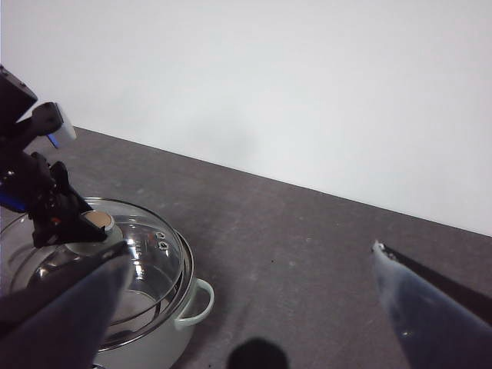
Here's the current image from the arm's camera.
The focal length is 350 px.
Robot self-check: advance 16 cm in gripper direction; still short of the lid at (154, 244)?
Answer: yes
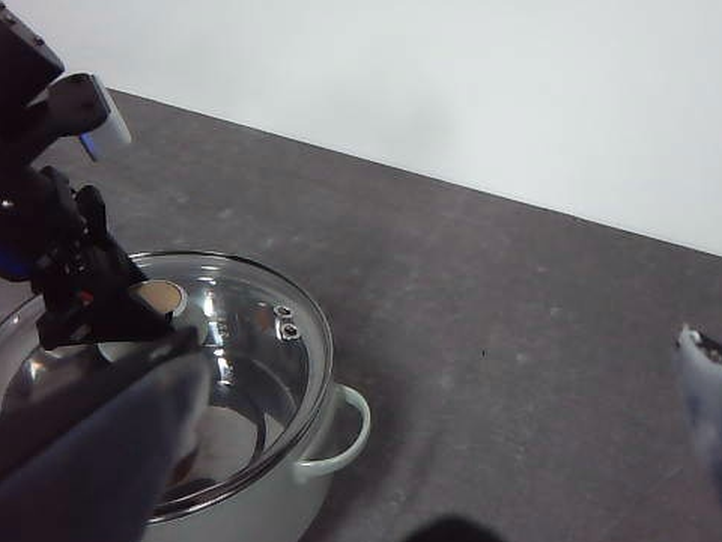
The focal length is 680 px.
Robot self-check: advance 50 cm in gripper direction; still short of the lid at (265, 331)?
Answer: no
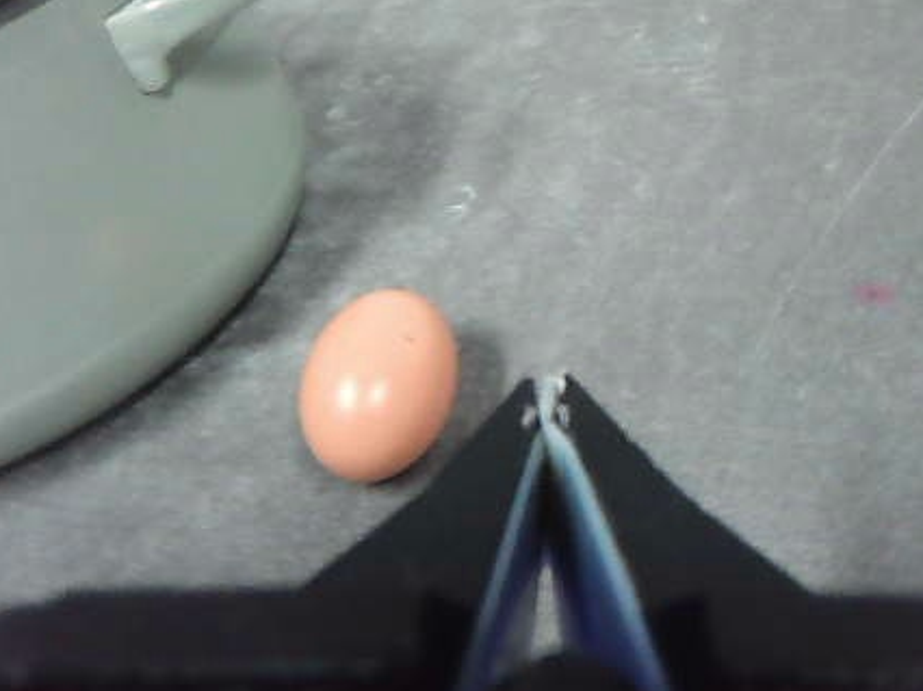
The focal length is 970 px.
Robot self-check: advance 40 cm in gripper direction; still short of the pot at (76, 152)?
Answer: no
